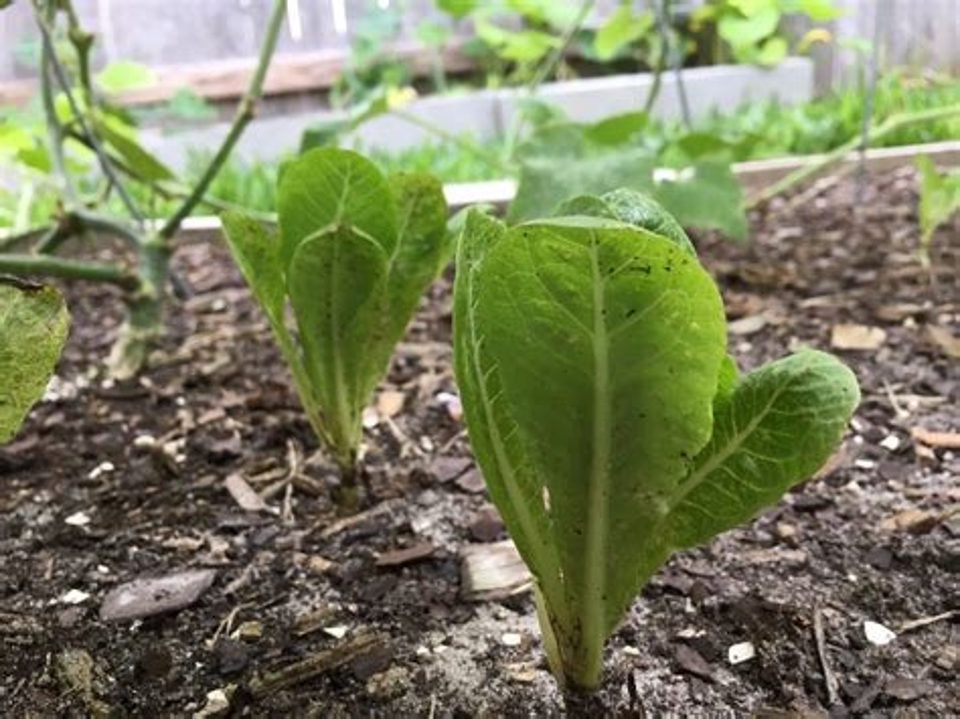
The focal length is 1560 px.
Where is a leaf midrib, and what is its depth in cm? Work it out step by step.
Pixel: (598, 464)
Opposite edges: (594, 233), (594, 634)
Size in pixels = 634 - 233 = 401 px
Physical size ≈ 10.1 cm
Depth = focal length * physical size / size in pixels = 1560 * 10.1 / 401 = 39.3 cm
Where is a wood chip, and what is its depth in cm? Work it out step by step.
Pixel: (314, 665)
Opposite edges: (250, 691), (379, 638)
Size in pixels = sqrt((379 - 250)^2 + (691 - 638)^2) = 139 px
Physical size ≈ 4.0 cm
Depth = focal length * physical size / size in pixels = 1560 * 4.0 / 139 = 44.9 cm
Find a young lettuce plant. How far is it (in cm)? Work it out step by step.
Pixel: (620, 410)
Opposite edges: (572, 203), (596, 685)
Size in pixels = sqrt((596 - 572)^2 + (685 - 203)^2) = 483 px
Physical size ≈ 11.9 cm
Depth = focal length * physical size / size in pixels = 1560 * 11.9 / 483 = 38.4 cm
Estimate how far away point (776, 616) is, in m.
0.456
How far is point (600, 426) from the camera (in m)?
0.377
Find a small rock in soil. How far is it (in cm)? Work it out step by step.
Pixel: (154, 596)
Opposite edges: (100, 610), (215, 576)
Size in pixels = sqrt((215 - 100)^2 + (610 - 576)^2) = 120 px
Physical size ≈ 3.7 cm
Depth = focal length * physical size / size in pixels = 1560 * 3.7 / 120 = 48.1 cm
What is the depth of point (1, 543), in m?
0.513
